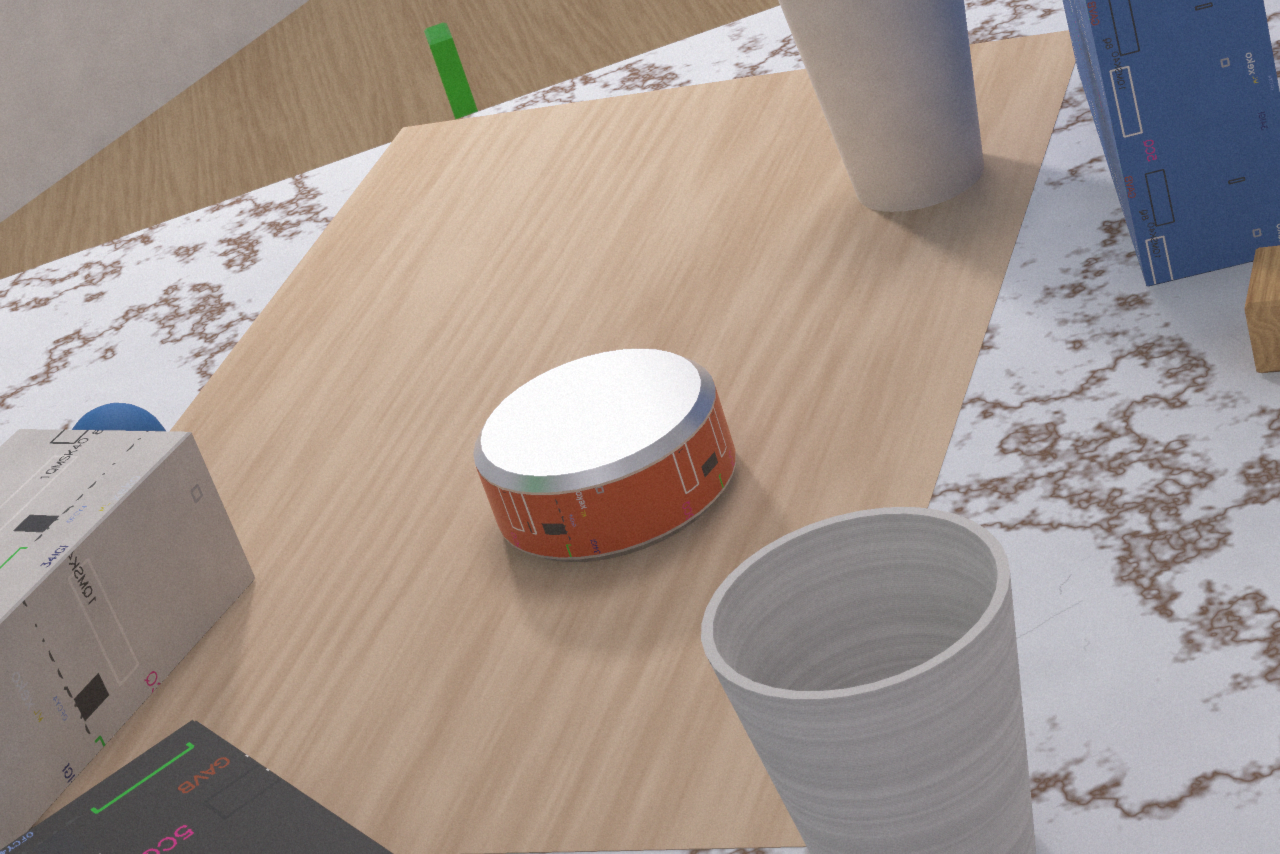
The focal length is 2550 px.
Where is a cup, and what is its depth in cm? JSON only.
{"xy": [905, 730], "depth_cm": 60.1}
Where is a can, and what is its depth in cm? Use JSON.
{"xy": [605, 455], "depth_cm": 82.8}
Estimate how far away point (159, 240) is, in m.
1.189
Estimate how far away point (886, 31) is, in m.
0.948
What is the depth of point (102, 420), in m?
0.949
